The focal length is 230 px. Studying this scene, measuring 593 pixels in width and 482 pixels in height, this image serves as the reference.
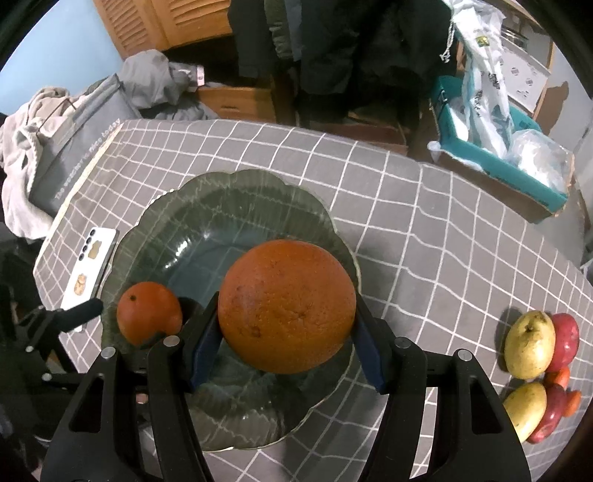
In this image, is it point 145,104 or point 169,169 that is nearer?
point 169,169

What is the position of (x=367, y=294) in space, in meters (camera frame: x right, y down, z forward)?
(0.064, 0.042, 0.168)

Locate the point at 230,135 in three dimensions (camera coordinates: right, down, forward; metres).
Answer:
(-0.075, -0.141, 0.278)

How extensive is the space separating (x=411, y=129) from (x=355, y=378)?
2.034 ft

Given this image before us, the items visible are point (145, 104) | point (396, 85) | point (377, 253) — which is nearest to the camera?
point (377, 253)

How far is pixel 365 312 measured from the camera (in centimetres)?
9.4

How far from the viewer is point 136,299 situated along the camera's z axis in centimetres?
16.1

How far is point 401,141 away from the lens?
1.691 ft

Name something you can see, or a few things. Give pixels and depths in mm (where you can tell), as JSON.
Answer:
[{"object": "big orange", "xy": [287, 305], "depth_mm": 83}, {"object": "glass plate", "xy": [237, 200]}]

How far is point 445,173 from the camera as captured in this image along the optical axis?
0.200 m

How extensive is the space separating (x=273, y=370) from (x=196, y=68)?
96.1 cm

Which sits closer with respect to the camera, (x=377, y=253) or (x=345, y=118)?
(x=377, y=253)

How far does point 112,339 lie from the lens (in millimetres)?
155

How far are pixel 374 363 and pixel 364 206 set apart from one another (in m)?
0.169

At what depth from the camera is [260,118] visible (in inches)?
27.45

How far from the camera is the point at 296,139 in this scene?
0.253 metres

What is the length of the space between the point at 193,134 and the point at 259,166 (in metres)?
0.139

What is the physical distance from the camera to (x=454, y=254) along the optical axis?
6.68 inches
